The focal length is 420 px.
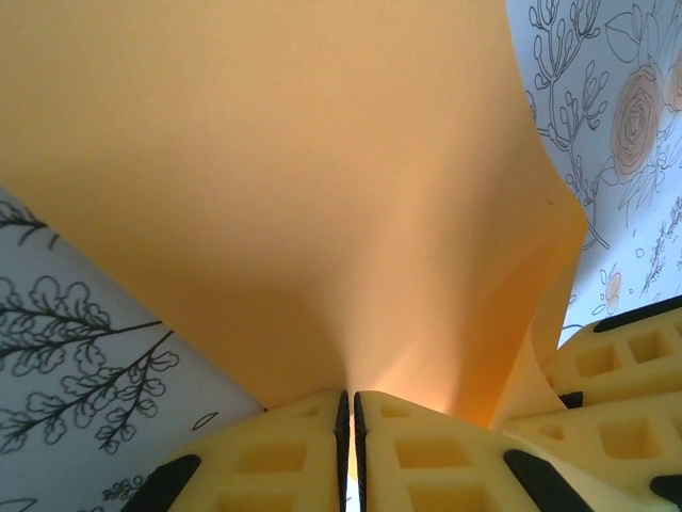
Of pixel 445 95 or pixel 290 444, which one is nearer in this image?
pixel 290 444

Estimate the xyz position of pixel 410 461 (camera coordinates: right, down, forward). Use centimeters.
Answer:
(1.1, 3.5, 7.0)

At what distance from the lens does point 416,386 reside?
10.9cm

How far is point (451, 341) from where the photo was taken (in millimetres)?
114

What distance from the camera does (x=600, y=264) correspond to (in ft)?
0.525

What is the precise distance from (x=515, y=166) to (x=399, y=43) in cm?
5.2

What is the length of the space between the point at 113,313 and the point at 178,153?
2.6 cm

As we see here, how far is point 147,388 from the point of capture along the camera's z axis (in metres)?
0.068

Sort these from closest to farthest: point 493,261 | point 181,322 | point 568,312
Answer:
point 181,322 → point 493,261 → point 568,312

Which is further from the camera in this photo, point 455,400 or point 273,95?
point 455,400

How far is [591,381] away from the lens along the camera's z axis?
10.0 centimetres

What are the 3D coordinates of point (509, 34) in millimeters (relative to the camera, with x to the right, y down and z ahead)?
(40, -53, 99)

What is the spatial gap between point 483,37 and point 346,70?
0.039m

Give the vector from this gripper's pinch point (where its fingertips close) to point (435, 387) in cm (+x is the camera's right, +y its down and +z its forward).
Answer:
(2.3, 0.2, 2.0)

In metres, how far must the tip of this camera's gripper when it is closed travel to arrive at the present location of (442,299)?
0.036

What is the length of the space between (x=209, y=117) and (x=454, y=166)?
0.195 ft

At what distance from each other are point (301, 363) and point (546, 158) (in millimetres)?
92

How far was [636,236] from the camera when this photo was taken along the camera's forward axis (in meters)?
0.175

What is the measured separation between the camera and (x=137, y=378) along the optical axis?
0.067 meters

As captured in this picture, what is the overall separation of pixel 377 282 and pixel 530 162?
61 millimetres

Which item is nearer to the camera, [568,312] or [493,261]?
[493,261]

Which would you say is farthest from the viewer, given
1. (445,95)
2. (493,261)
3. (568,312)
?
(568,312)

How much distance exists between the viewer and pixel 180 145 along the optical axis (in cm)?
6.2

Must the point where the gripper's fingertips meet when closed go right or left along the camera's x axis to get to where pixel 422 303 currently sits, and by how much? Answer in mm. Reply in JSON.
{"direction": "right", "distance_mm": 18}

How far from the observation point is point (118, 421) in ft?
0.218

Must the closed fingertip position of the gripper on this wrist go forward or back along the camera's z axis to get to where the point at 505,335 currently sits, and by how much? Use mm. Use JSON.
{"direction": "forward", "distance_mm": 34}

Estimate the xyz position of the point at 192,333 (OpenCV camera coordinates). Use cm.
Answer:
(-2.6, 1.3, 7.0)
